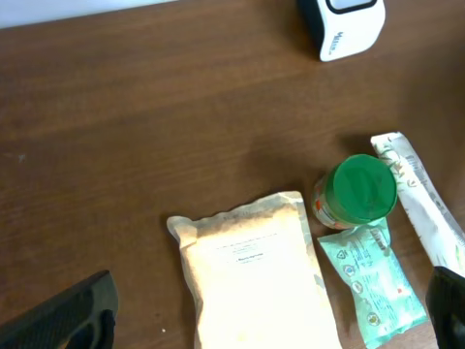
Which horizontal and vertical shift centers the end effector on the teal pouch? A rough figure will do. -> 0.12 m right and 0.19 m down.
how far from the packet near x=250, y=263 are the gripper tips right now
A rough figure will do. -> Around 0.24 m to the packet near x=250, y=263.
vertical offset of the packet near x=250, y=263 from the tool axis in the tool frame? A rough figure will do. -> It's 0.15 m down in the gripper's frame.
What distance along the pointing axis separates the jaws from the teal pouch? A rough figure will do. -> About 0.16 m, forward only.
